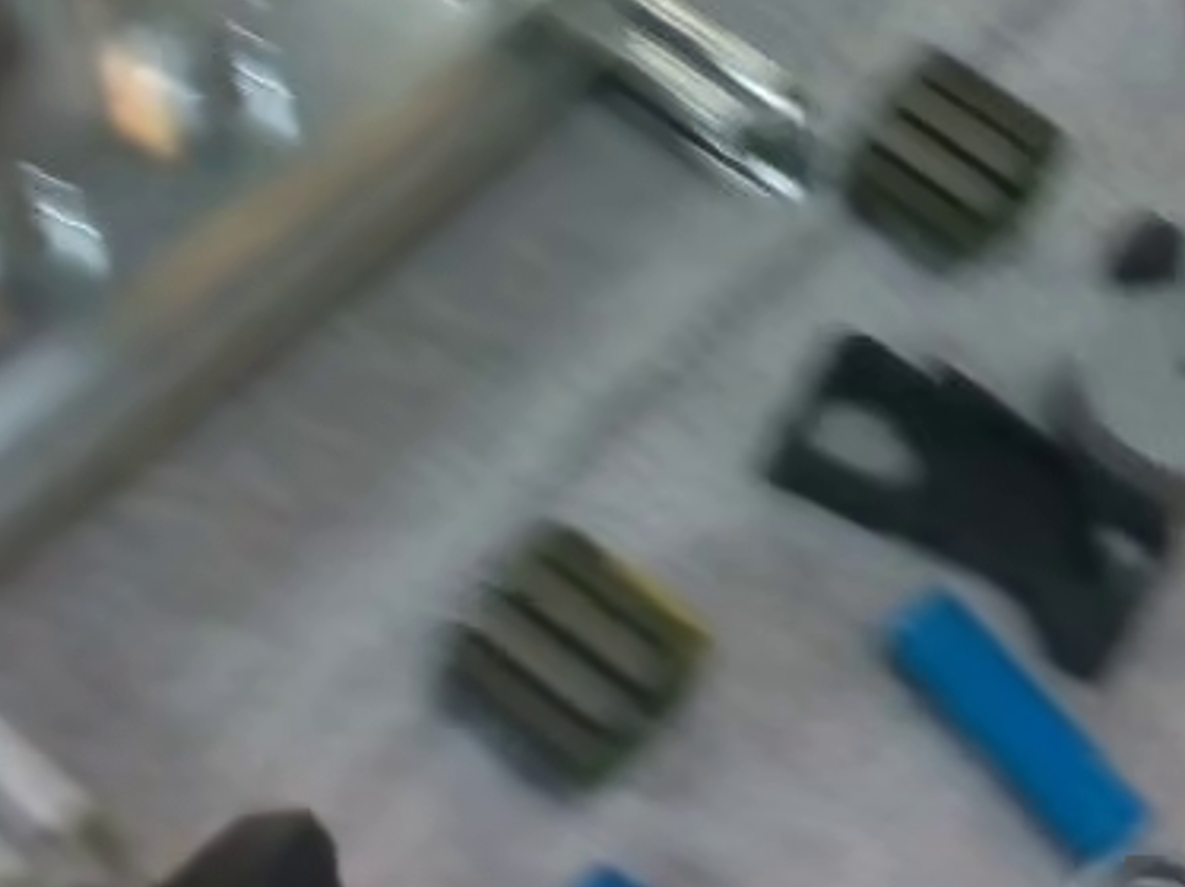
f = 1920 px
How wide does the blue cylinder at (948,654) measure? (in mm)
17mm.
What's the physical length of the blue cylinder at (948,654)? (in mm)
62mm.
